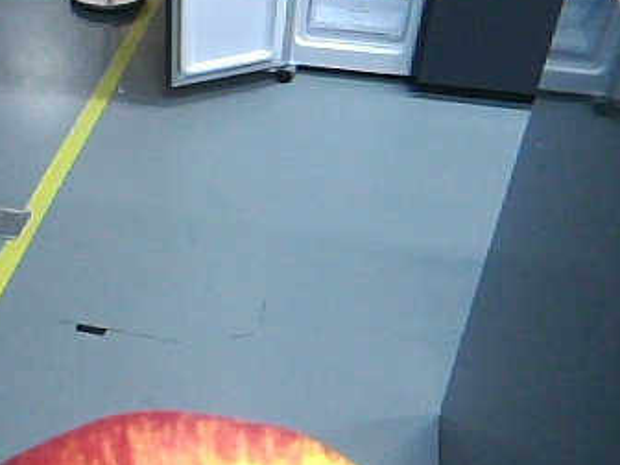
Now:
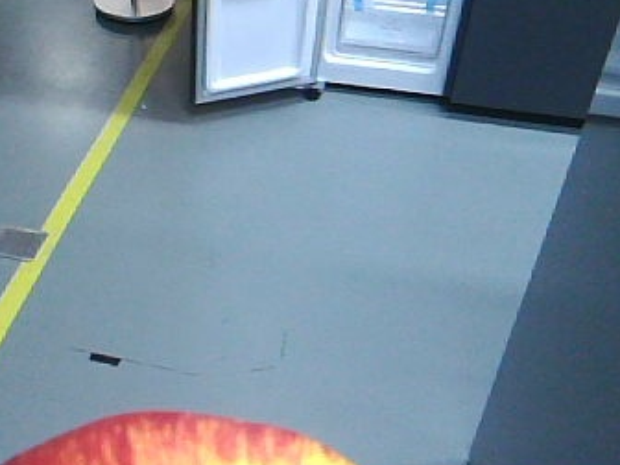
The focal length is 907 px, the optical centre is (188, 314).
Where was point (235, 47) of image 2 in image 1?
[208, 31]
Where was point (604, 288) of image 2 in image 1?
[557, 229]
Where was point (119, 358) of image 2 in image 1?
[104, 329]
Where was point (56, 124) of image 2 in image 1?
[35, 109]
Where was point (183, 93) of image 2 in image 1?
[159, 77]
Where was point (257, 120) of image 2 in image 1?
[231, 103]
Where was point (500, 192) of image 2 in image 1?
[466, 166]
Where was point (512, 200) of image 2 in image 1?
[477, 173]
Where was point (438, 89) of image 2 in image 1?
[405, 69]
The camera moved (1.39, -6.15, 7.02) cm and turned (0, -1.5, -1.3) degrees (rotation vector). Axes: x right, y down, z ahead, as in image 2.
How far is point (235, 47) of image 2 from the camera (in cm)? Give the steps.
Same point in image 1: (208, 31)
Lens distortion: small
With the camera's turn undone = (208, 31) rotated by (0, 1.5, 1.3) degrees = (238, 32)
Parallax in y = 32 - 47 = -15 px
Pixels from centre = 32 - 314 = -282 px
Depth = (focal length * move down - pixels from centre * move ahead) / parallax = (907 * (-6.15) - (-282) * 7.02) / (-15) = (-5578.05 - (-1979.64)) / (-15) = -3598.41 / (-15) = 239.9 cm
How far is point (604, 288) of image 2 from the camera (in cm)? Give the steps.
Same point in image 1: (557, 229)
Lens distortion: small
With the camera's turn undone = (557, 229) rotated by (0, 1.5, 1.3) degrees = (587, 237)
Parallax in y = 237 - 288 = -51 px
Pixels from centre = 237 - 314 = -77 px
Depth = (focal length * move down - pixels from centre * move ahead) / parallax = (907 * (-6.15) - (-77) * 7.02) / (-51) = (-5578.05 - (-540.54)) / (-51) = -5037.51 / (-51) = 98.8 cm
